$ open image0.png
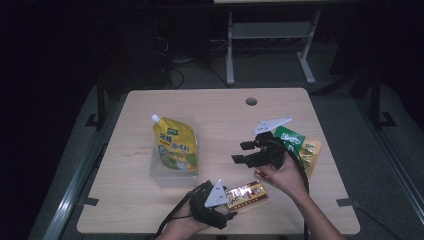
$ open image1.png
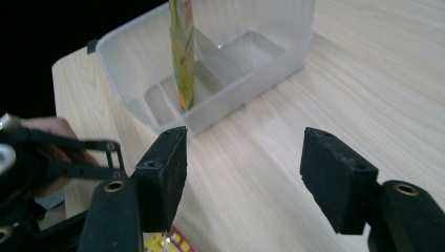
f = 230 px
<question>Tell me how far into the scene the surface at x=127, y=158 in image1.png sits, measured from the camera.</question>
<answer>281 mm</answer>
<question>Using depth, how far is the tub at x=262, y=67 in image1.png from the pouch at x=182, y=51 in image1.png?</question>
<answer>91 mm</answer>
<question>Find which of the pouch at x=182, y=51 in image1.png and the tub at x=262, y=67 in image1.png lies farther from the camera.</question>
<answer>The tub</answer>
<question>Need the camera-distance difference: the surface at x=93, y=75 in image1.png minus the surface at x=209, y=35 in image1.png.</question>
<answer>54 mm</answer>
